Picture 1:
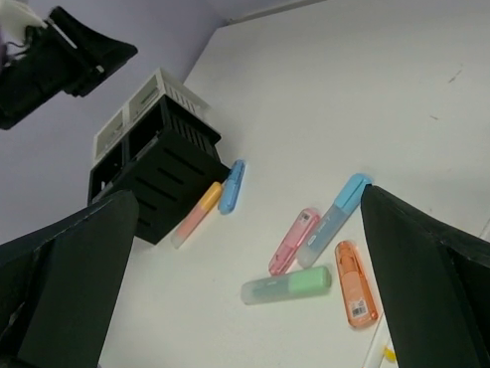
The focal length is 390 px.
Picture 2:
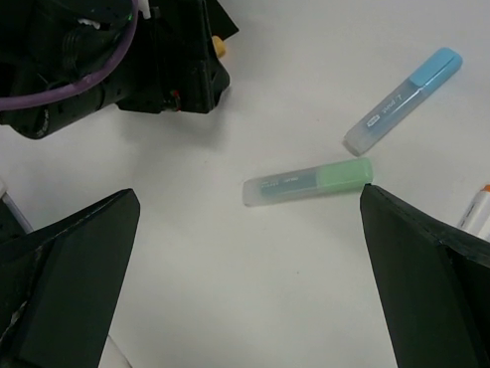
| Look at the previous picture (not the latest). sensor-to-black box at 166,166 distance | 558 mm |
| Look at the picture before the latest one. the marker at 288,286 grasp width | 26 mm |
